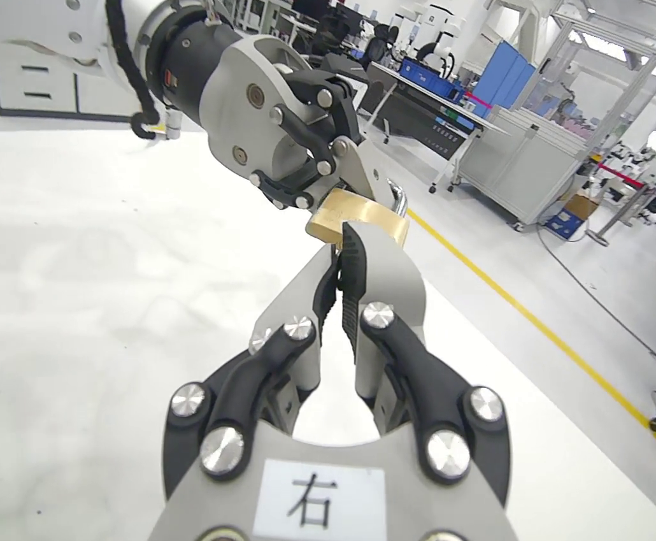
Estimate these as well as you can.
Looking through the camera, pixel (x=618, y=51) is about 207 cm away.
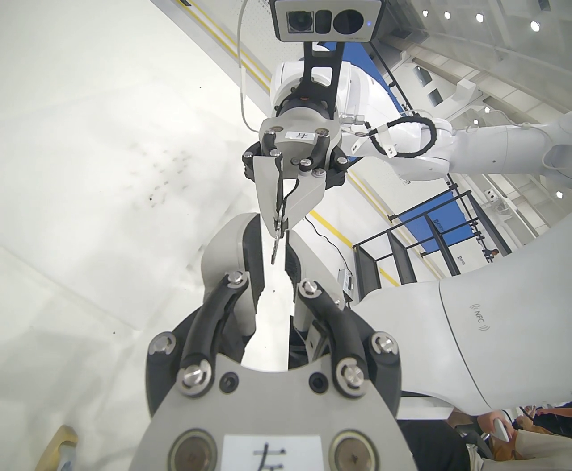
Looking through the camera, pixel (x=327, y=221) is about 224 cm away.
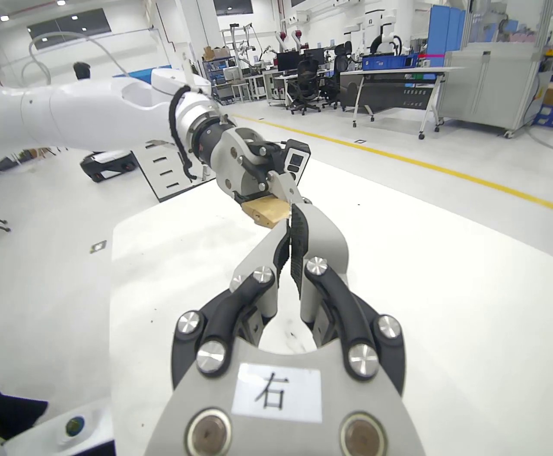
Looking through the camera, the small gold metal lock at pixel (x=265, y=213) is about 18 cm away.
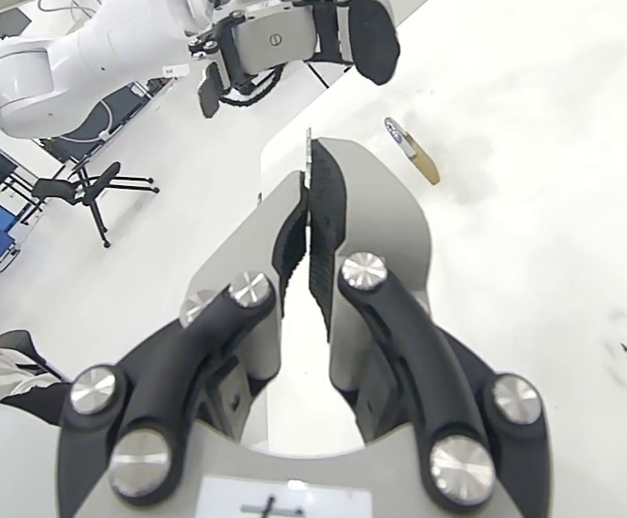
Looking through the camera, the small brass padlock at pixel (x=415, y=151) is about 36 cm away.
